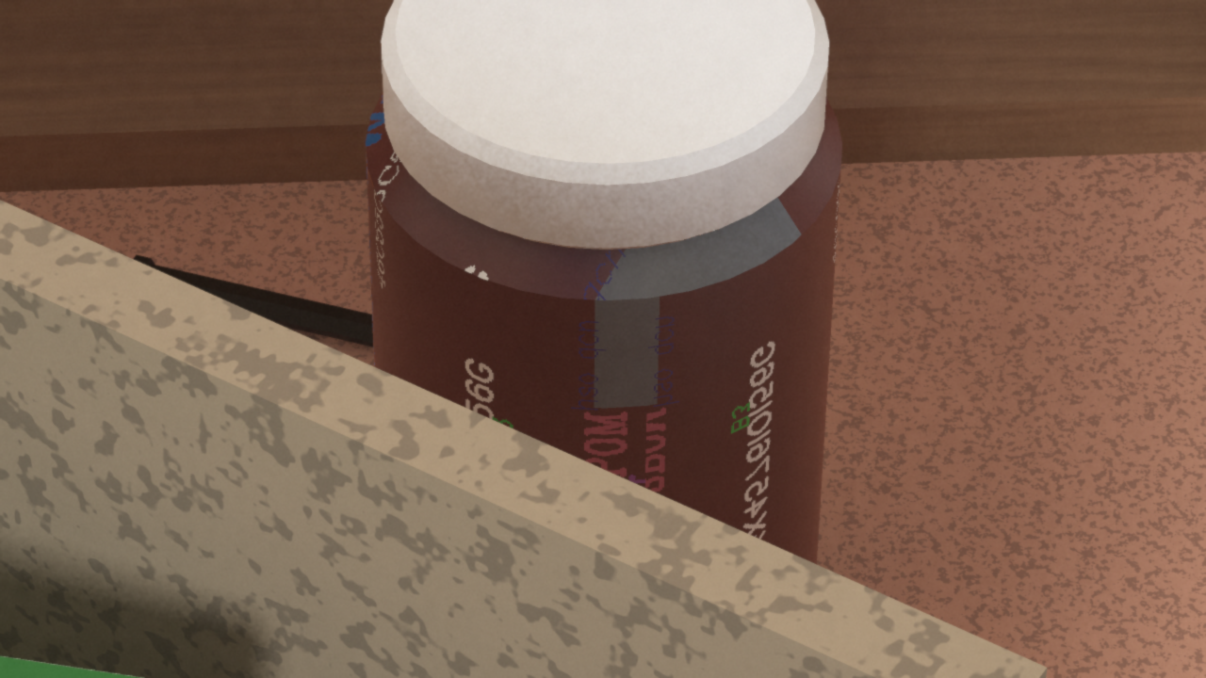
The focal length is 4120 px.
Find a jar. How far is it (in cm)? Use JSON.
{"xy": [618, 236], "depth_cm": 55.1}
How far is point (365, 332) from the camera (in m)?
0.686
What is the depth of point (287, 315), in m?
0.689
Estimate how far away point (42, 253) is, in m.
0.369
